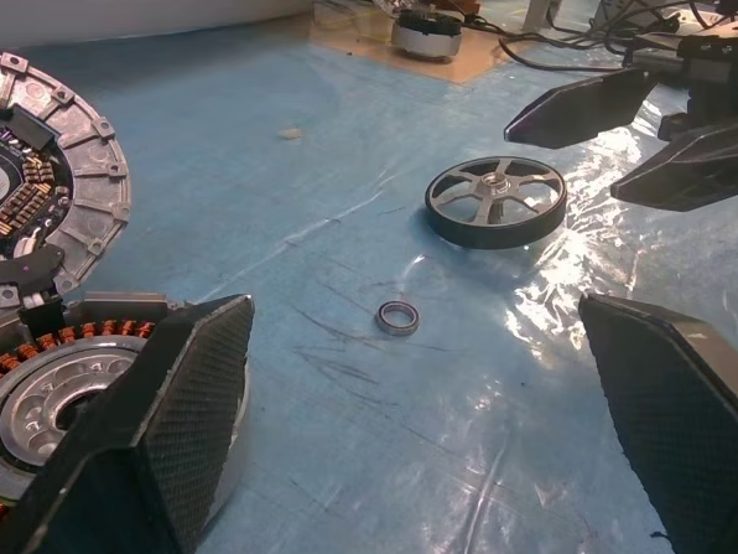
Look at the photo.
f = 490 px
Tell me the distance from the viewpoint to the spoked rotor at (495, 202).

approx. 28.6 centimeters

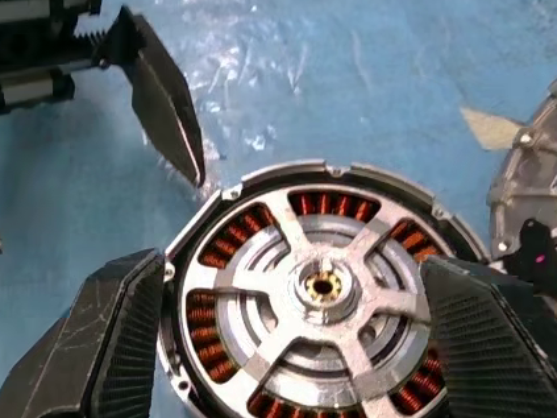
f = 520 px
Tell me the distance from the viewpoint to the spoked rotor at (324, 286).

approx. 14.3 centimeters

